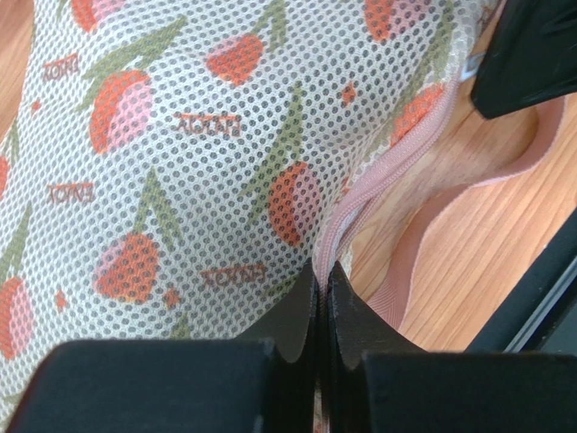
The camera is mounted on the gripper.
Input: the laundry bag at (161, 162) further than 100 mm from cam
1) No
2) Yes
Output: 2) Yes
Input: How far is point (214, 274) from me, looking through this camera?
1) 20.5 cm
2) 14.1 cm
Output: 2) 14.1 cm
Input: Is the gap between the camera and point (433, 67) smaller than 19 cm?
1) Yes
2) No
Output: 1) Yes
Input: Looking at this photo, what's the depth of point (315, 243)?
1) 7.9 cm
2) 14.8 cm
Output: 2) 14.8 cm
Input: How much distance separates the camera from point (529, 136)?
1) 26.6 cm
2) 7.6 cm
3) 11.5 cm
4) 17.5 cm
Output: 4) 17.5 cm
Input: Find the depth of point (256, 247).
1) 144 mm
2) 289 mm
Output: 1) 144 mm
